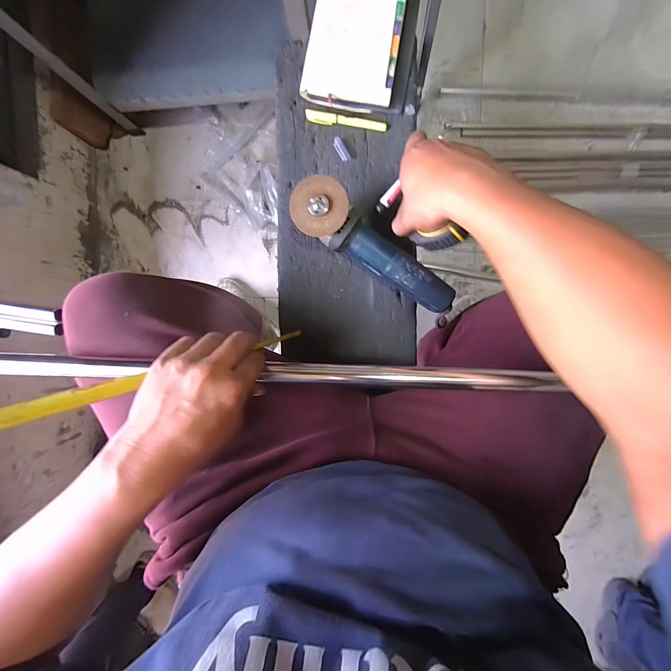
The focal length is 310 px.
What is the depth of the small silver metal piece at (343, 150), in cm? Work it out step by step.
Edge pixels: (335, 136), (349, 161)
Actual span parallel to the image plane ≈ 5.0 cm
Span in pixels = √((349 − 335)² + (161 − 136)²) = 29 px
Distance = focal length × actual span ÷ span in pixels = 310 × 5.0 ÷ 29 = 53.4 cm
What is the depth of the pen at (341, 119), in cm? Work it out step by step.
Edge pixels: (305, 115), (387, 129)
Actual span parallel to the image plane ≈ 14.5 cm
Span in pixels = √((387 − 305)² + (129 − 115)²) = 83 px
Distance = focal length × actual span ÷ span in pixels = 310 × 14.5 ÷ 83 = 54.2 cm
